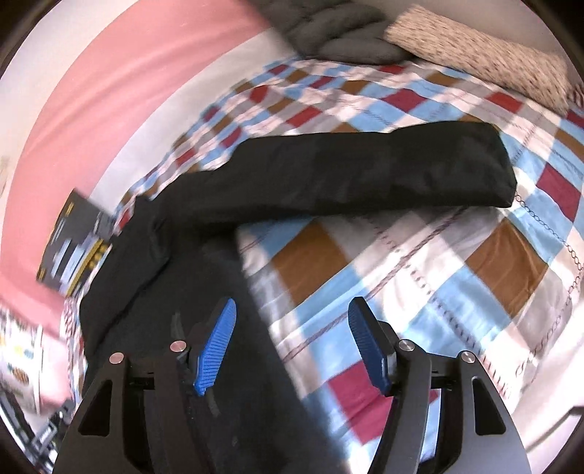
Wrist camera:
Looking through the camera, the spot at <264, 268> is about 249 mm away.
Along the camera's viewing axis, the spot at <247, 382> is 160 mm out.
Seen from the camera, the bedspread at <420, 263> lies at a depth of 167 mm.
